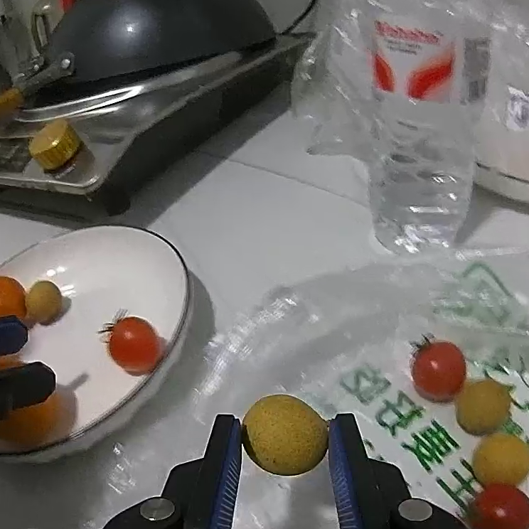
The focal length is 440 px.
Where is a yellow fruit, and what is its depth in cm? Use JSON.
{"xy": [286, 434], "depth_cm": 11.6}
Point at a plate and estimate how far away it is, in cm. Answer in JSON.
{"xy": [119, 244], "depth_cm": 27.9}
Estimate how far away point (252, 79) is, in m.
0.443
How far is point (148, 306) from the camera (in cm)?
25.2
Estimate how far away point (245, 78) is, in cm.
41.6
